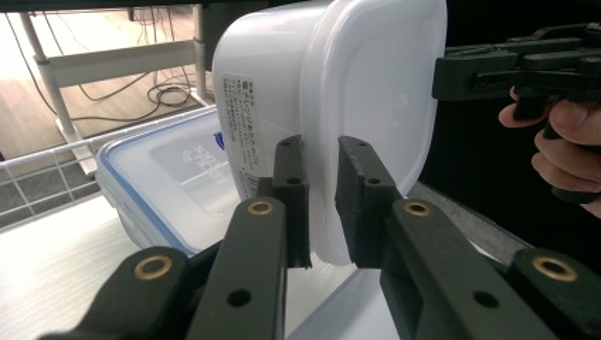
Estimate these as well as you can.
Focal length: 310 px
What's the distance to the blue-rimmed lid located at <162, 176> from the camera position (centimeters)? 19.9 cm
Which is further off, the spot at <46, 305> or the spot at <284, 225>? The spot at <46, 305>
